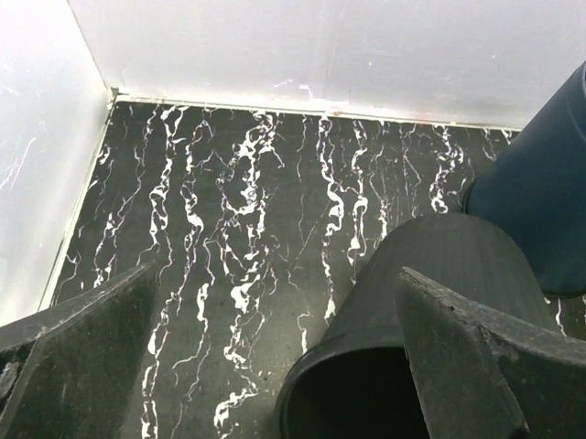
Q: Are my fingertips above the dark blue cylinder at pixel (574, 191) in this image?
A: No.
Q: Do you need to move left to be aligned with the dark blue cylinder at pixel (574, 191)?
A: No.
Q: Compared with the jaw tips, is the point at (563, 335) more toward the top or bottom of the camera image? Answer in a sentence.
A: The point at (563, 335) is nearer the bottom of the camera image than the jaw tips.
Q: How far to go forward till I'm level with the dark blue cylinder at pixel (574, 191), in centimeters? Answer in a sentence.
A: Depth-wise, along the approach, the dark blue cylinder at pixel (574, 191) lies in front of the fingers by 22.6 centimetres.
